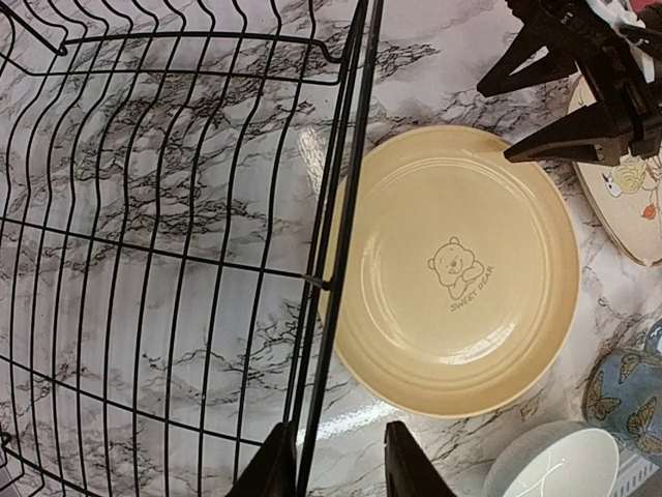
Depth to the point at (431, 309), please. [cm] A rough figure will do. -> It's about 24 cm away.
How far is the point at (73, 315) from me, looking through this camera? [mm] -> Approximately 225 mm.
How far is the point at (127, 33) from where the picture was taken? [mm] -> It's 221 mm away.
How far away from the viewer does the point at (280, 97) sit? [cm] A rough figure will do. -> That's 24 cm.
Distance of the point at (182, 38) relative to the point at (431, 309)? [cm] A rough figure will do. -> That's roughly 30 cm.
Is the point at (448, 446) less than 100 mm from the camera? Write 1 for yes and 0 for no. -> 0
